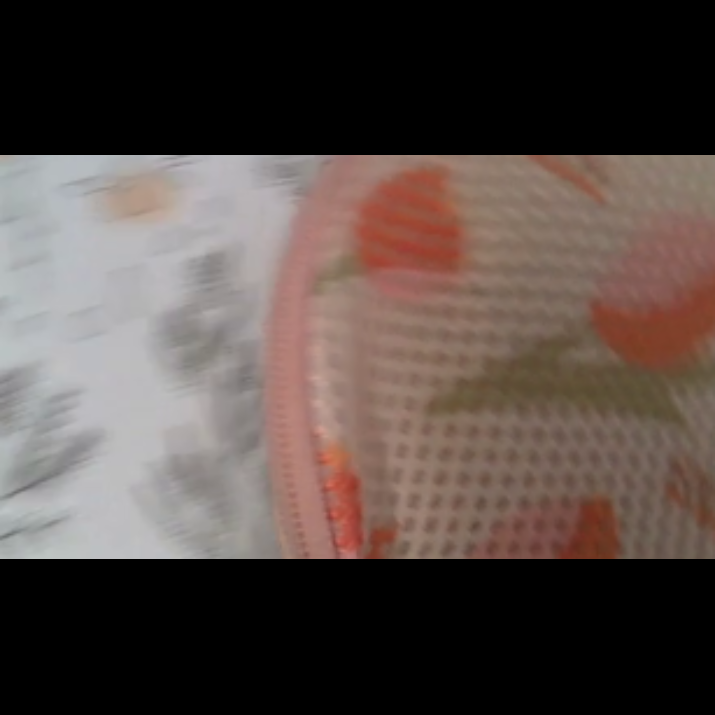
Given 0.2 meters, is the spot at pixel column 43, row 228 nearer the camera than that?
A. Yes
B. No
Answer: A
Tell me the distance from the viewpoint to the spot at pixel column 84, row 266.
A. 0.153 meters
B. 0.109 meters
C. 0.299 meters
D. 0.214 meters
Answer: A
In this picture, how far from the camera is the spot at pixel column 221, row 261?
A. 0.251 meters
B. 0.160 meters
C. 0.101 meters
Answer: B
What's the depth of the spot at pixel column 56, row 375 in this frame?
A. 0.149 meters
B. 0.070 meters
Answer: A
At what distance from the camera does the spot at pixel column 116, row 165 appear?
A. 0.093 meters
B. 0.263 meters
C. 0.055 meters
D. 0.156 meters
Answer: D
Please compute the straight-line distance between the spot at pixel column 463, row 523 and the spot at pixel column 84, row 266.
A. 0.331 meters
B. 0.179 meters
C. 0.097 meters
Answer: C
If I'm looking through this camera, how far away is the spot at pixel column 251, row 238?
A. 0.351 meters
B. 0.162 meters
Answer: B
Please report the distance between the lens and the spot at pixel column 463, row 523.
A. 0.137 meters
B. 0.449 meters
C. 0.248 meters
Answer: A
